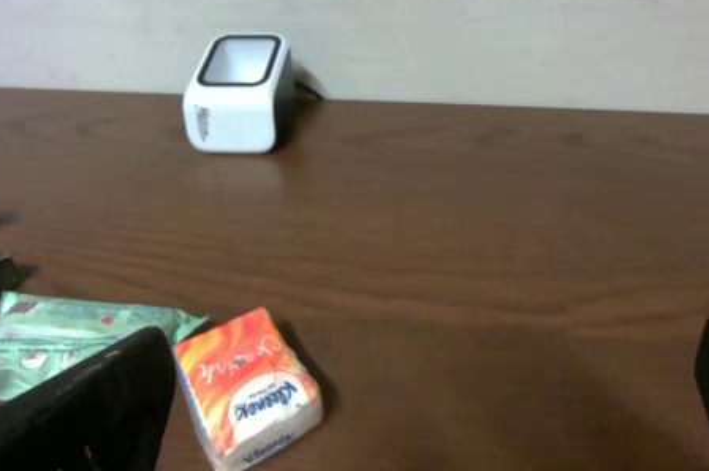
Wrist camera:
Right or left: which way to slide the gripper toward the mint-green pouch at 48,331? left
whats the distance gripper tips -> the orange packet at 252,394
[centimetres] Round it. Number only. 18
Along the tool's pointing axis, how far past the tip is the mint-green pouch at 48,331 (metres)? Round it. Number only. 0.14
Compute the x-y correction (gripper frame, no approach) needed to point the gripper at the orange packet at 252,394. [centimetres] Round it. left 8 / down 12
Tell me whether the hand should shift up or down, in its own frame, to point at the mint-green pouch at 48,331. down
